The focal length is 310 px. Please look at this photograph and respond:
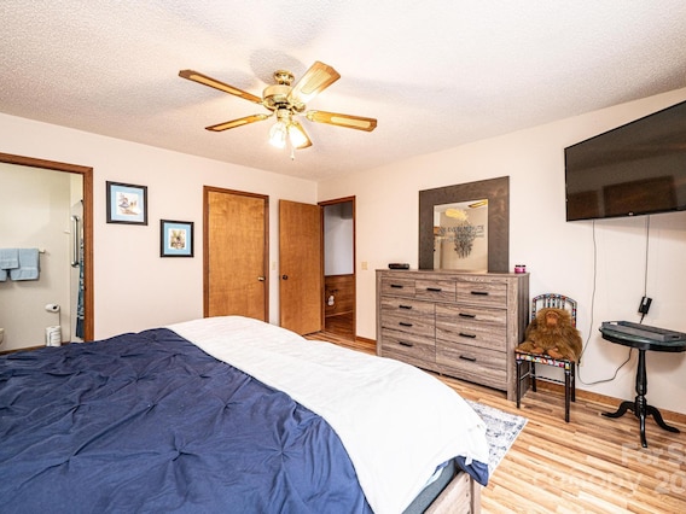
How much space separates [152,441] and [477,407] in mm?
2392

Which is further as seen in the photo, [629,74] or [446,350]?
[446,350]

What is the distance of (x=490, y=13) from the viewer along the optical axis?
4.89 feet

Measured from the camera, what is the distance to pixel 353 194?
14.8 ft

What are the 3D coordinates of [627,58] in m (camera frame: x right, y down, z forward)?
(1.72, -1.20, 1.80)

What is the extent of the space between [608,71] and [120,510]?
121 inches

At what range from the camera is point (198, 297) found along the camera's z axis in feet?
12.7

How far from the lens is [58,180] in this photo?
169 inches

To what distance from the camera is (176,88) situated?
2275 millimetres

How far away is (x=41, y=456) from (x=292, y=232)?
3836 millimetres

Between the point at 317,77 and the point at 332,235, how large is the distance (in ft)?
15.5

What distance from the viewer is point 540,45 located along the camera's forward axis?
5.57 feet

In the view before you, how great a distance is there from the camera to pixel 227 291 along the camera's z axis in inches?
162

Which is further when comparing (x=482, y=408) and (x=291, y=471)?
(x=482, y=408)

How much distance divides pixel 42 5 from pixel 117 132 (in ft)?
5.73

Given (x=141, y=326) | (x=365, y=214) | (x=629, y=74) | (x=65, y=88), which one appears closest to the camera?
(x=629, y=74)

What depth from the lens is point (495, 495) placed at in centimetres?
164

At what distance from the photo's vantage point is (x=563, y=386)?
2715mm

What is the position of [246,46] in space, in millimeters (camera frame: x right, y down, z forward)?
(-533, -1183, 1797)

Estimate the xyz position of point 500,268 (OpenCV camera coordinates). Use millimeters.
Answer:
(1597, 116, 3080)

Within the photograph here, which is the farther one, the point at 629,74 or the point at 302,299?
the point at 302,299

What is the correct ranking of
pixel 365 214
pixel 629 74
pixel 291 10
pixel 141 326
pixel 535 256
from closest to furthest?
pixel 291 10
pixel 629 74
pixel 535 256
pixel 141 326
pixel 365 214

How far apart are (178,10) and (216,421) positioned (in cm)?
184
